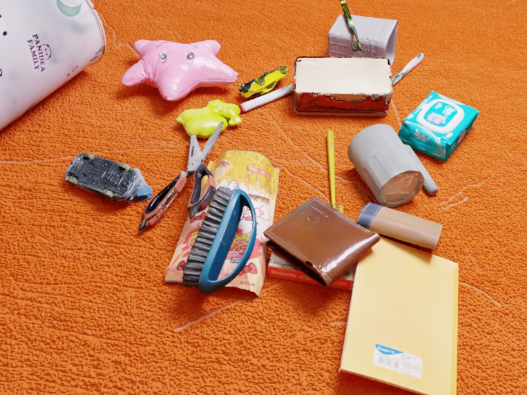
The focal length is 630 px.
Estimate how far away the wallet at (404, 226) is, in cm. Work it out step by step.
Edge pixels: (359, 213), (439, 237)
Actual size ≈ 11.7 cm
Size in the image = √((439 − 359)² + (237 − 213)²) = 84 px
Distance = focal length × actual size ÷ size in the image = 630 × 11.7 ÷ 84 = 87.8 cm
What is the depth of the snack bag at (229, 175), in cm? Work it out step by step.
Edge pixels: (248, 150), (227, 286)
Actual size ≈ 19.0 cm
Size in the image = √((248 − 227)² + (286 − 150)²) = 138 px
Distance = focal length × actual size ÷ size in the image = 630 × 19.0 ÷ 138 = 86.7 cm
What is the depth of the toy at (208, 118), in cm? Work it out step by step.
Edge pixels: (184, 128), (239, 108)
Actual size ≈ 9.8 cm
Size in the image = √((239 − 184)² + (128 − 108)²) = 59 px
Distance = focal length × actual size ÷ size in the image = 630 × 9.8 ÷ 59 = 104.6 cm
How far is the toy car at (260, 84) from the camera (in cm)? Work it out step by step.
Edge pixels: (240, 94), (287, 69)
Actual size ≈ 9.3 cm
Size in the image = √((287 − 240)² + (94 − 69)²) = 53 px
Distance = focal length × actual size ÷ size in the image = 630 × 9.3 ÷ 53 = 110.5 cm
